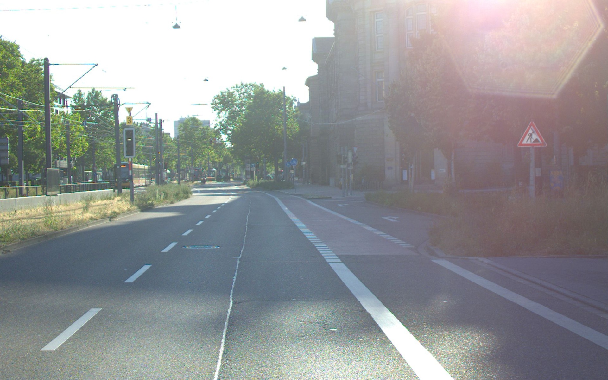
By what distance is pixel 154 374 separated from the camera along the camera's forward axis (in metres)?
8.27

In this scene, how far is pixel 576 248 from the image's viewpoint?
18361mm

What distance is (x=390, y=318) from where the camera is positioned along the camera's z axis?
1146cm

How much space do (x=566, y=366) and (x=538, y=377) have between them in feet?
1.95

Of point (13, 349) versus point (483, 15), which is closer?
point (13, 349)

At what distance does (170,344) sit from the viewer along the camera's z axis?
31.8 feet

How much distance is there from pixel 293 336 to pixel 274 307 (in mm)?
2259

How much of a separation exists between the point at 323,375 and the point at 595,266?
9565mm

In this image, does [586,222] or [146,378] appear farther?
[586,222]

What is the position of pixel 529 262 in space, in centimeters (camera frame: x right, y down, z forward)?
(373, 123, 1775)

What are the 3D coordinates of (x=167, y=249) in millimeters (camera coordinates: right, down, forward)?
(-2662, 1240, 21396)

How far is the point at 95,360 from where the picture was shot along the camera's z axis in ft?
29.3

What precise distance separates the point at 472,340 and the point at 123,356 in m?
3.22

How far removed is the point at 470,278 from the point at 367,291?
234 centimetres

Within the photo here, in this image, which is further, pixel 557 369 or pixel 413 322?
pixel 413 322

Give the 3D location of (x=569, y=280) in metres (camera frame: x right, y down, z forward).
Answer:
(3.72, 1.30, 15.10)

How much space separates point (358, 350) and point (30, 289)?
6383 millimetres

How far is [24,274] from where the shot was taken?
16.4 m

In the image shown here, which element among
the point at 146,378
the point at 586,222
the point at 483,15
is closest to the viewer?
the point at 146,378

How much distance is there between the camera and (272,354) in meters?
9.17

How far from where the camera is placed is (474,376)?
8261 millimetres

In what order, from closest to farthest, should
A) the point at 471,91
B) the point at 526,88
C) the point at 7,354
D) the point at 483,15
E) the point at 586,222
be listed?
the point at 7,354, the point at 586,222, the point at 526,88, the point at 471,91, the point at 483,15

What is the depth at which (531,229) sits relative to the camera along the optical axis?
21.4 meters
